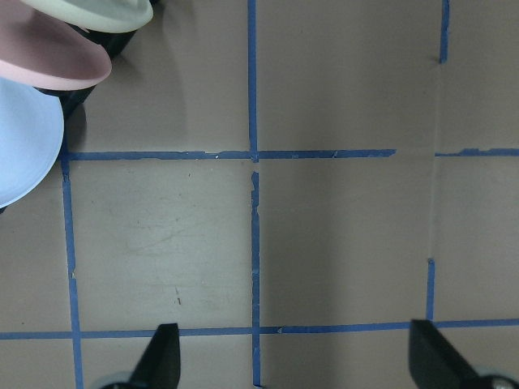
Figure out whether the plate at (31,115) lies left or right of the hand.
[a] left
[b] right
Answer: [a]
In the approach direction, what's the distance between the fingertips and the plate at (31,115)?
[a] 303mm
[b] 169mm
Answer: [a]
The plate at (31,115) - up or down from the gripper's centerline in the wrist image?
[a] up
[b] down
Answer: [a]
